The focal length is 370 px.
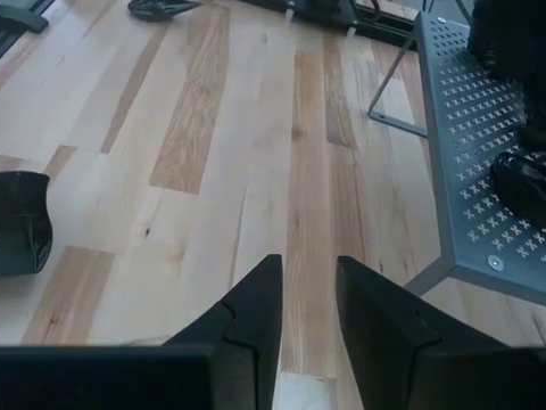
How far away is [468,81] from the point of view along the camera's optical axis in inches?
12.69

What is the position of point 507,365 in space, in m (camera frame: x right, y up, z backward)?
(0.025, -0.017, -0.039)

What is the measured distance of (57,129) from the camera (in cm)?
35.4

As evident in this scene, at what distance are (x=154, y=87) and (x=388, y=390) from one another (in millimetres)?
425

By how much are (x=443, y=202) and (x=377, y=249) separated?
0.474 feet

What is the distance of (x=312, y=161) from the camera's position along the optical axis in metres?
0.413

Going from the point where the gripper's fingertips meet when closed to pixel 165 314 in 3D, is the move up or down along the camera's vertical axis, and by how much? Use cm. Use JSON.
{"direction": "down", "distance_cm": 6.3}

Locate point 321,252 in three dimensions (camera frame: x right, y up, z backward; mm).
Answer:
(45, -44, -342)

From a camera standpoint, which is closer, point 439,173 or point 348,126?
point 439,173

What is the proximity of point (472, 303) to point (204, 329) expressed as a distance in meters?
0.358

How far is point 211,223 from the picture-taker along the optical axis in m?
0.332

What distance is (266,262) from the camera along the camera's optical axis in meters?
0.100

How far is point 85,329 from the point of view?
0.255m

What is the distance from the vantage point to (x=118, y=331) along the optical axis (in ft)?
0.851

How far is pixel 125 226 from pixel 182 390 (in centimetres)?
29.7

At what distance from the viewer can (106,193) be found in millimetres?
324

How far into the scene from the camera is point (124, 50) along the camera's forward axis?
453 millimetres

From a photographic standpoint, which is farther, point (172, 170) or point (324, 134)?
point (324, 134)

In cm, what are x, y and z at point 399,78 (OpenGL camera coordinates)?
(19.9, 19.9, -57.6)

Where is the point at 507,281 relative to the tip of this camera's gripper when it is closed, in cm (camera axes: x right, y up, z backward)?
(11.3, -2.2, -8.5)

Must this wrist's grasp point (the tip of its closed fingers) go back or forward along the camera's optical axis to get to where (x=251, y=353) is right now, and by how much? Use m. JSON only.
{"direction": "back", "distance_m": 0.052}

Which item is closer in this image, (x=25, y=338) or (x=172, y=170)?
(x=25, y=338)

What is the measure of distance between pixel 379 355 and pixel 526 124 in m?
0.300

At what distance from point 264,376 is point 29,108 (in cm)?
39.7

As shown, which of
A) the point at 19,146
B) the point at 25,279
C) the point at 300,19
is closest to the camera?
the point at 25,279

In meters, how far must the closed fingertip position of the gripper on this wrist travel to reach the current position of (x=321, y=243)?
0.243

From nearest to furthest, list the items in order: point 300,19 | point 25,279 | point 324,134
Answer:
point 25,279
point 324,134
point 300,19
